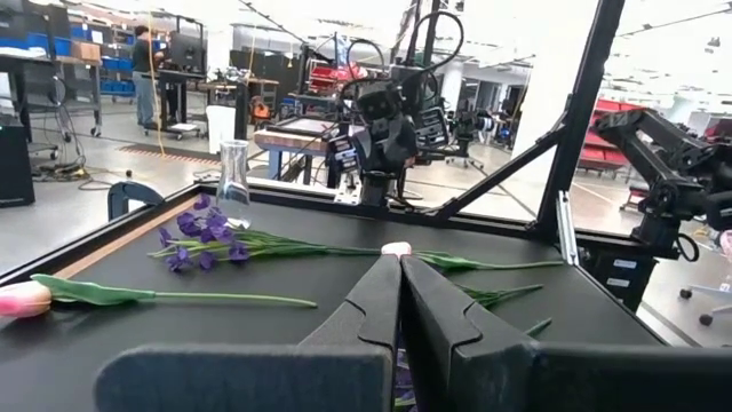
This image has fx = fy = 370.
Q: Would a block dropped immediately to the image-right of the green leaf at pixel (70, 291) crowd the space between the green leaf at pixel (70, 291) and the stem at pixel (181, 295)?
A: Yes.
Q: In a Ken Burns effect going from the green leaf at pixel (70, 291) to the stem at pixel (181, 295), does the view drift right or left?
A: Right.
